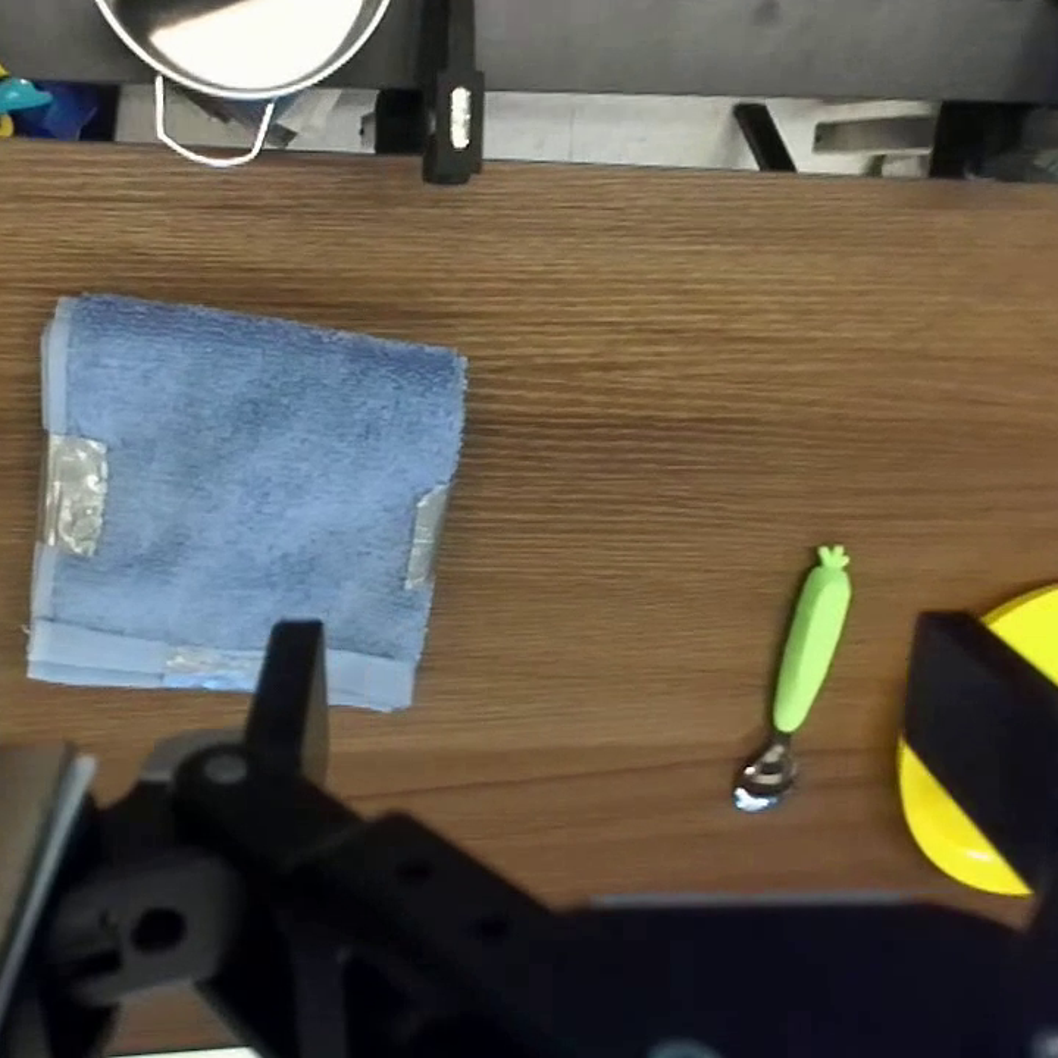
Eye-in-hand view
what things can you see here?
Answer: folded cloth, spoon, metal pot, something yellow, gripper
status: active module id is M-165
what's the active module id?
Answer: the active module id is M-165.
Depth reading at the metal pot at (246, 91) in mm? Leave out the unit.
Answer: 369
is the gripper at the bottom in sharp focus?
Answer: no, it's a bit blurry
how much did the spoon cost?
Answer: can't tell from the photo
